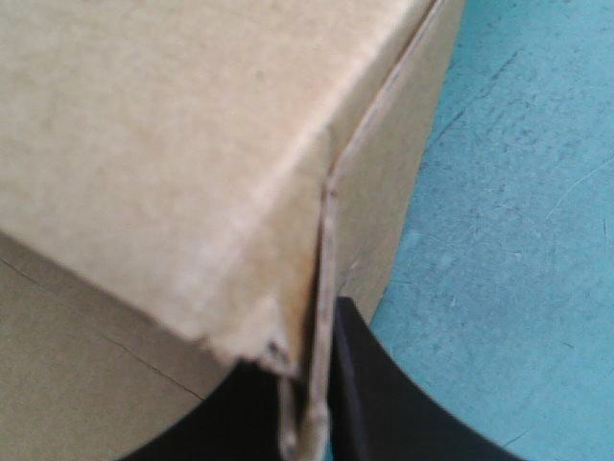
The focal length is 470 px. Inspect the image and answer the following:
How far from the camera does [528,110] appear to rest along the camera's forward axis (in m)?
0.283

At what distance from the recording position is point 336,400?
0.087 meters

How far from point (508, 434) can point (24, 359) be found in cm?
22.2

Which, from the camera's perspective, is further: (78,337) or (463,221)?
(463,221)

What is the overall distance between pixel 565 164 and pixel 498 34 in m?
0.097

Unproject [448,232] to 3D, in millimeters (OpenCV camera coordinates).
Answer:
(78, 14, 259)

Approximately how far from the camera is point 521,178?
0.267 m

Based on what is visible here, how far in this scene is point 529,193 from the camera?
0.863 ft

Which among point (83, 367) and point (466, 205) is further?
point (466, 205)

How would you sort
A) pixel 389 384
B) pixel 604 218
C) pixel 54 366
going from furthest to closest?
pixel 604 218, pixel 54 366, pixel 389 384

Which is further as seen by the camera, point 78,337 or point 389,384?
point 78,337

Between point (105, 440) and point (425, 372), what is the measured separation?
15.1cm

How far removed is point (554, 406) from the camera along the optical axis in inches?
8.76

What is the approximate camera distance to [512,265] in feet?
0.817

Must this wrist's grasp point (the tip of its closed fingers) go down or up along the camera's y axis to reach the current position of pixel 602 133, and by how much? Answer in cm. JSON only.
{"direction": "up", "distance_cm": 7.4}

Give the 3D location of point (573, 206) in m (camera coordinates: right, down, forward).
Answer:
(0.144, -0.001, 0.258)

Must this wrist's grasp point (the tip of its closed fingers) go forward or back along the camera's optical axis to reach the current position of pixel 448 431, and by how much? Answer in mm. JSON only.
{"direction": "back", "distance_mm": 56}

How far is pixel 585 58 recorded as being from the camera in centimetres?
29.2

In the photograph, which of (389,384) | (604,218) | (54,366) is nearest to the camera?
(389,384)

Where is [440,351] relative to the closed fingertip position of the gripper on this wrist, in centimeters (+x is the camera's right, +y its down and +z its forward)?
(6.5, 3.9, 11.4)

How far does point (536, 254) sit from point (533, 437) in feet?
0.288

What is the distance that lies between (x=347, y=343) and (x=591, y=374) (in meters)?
0.190

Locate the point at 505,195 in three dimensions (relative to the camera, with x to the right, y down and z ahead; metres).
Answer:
(0.110, -0.007, 0.264)

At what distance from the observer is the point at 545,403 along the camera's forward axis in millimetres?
223

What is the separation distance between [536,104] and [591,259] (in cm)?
9.6

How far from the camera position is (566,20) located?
30.4 cm

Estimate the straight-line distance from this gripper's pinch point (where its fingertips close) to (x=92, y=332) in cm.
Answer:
13.8
